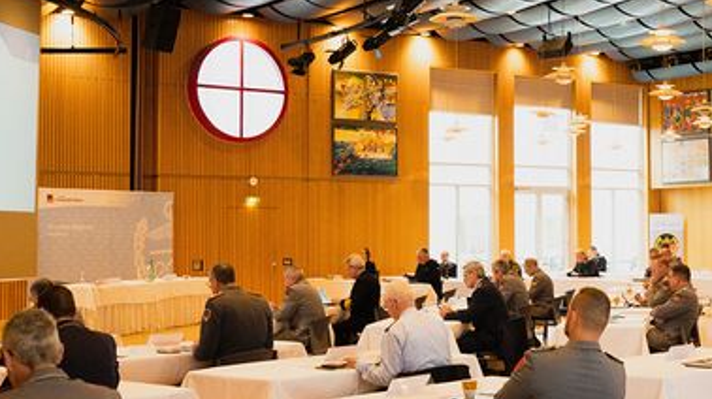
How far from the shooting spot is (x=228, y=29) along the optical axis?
70.5 ft

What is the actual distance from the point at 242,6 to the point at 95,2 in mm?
2422

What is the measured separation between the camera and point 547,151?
25.4 metres

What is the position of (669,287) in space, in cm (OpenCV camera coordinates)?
(292, 82, 994)

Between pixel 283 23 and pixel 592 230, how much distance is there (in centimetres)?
904

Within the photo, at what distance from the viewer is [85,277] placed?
18917 mm

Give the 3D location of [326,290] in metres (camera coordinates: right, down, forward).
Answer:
(-0.50, 1.66, 20.16)

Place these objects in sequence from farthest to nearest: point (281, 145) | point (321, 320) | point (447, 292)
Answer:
point (281, 145), point (447, 292), point (321, 320)

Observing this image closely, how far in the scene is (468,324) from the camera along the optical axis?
1136 cm

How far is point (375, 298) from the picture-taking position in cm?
1247

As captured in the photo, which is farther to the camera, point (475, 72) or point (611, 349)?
point (475, 72)

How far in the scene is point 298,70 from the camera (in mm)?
20758

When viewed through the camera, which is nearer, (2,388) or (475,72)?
(2,388)

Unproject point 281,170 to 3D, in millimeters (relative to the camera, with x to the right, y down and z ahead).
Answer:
(-1403, -562, 21975)

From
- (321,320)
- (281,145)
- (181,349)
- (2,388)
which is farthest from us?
(281,145)

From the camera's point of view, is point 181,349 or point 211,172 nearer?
point 181,349

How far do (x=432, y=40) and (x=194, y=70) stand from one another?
5.43 metres

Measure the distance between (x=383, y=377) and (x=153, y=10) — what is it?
1155 cm

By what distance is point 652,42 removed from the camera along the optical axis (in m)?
13.7

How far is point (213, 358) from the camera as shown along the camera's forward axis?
854 cm

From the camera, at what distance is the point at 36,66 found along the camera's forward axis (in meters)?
15.8

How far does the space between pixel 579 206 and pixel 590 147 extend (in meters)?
1.48

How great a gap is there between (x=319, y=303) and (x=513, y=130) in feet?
49.5
